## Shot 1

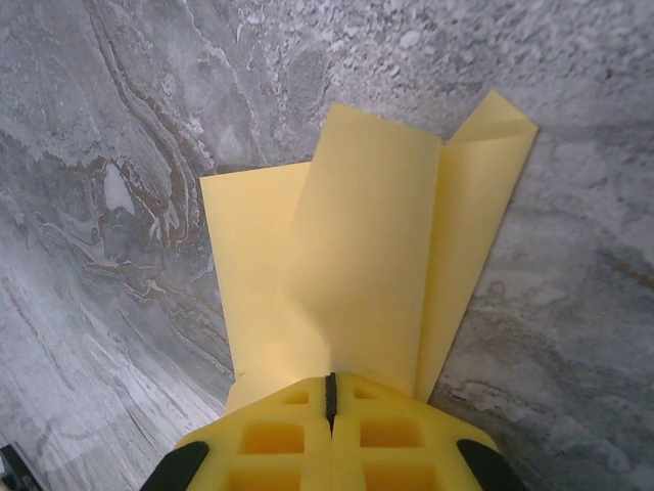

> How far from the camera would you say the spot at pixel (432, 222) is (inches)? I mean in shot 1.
Roughly 3 inches.
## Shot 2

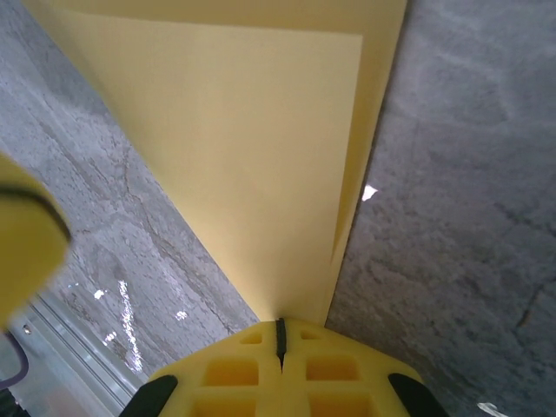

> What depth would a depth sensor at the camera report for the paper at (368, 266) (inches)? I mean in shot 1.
Roughly 3 inches.
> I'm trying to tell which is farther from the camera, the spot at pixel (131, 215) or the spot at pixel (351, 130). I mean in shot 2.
The spot at pixel (131, 215).
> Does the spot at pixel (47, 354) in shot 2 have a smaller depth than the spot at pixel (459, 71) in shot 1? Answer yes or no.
No.
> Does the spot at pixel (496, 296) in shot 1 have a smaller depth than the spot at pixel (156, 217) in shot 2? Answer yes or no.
Yes.
